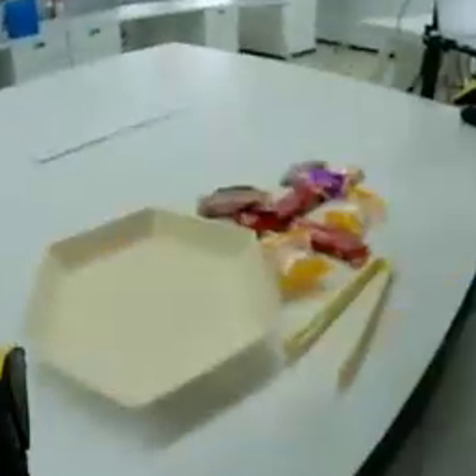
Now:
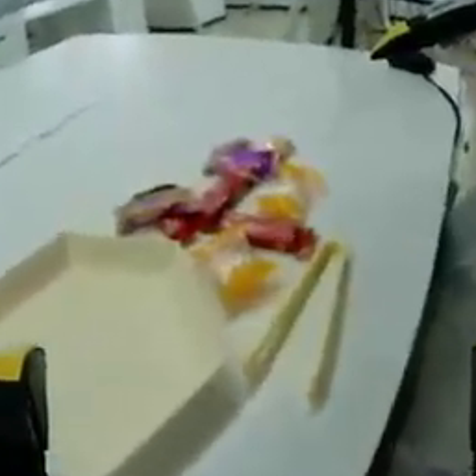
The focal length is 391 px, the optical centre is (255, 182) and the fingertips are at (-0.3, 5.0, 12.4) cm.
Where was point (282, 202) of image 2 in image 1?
[346, 218]
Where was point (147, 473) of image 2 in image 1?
[182, 413]
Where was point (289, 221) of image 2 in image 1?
[350, 234]
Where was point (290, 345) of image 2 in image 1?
[329, 335]
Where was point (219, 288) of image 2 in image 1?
[279, 276]
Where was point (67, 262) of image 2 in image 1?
[150, 231]
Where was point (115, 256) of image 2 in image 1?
[195, 233]
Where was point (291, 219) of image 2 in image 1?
[352, 233]
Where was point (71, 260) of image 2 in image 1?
[154, 230]
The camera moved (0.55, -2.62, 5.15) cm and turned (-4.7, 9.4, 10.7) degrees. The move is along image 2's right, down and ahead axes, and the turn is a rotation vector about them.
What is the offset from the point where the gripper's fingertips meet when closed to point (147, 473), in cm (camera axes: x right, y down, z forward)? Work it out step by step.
Match in image 1: (182, 413)
Lens distortion: too large to triangulate
Depth ≈ 18.2 cm
Right of the camera ≈ -6.5 cm
Down from the camera ≈ 17.6 cm
Offset = (right, down, depth) - fingertips = (-6.5, 17.6, 18.2) - (-0.3, 5.0, 12.4) = (-6.2, 12.6, 5.8) cm
Between the fingers? no
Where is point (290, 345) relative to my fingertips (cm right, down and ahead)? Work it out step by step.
Match in image 1: (329, 335)
Lens distortion: significant, but it mostly cancels in the depth
Corrected for the turn = (329, 335) rotated by (4.7, -9.4, -10.7) degrees = (286, 287)
Parallax in y = 287 - 345 = -58 px
Pixels from centre = 287 - 182 = 105 px
Depth = (focal length · move down - pixels from centre · move ahead) / parallax = (391 · (-2.62) - 105 · 5.15) / (-58) = (-1024.42 - 540.75) / (-58) = -1565.17 / (-58) = 27.0 cm
Right of the camera ≈ 2.6 cm
Down from the camera ≈ 11.9 cm
Offset = (right, down, depth) - fingertips = (2.6, 11.9, 27.0) - (-0.3, 5.0, 12.4) = (2.9, 6.9, 14.6) cm
Between the fingers? no
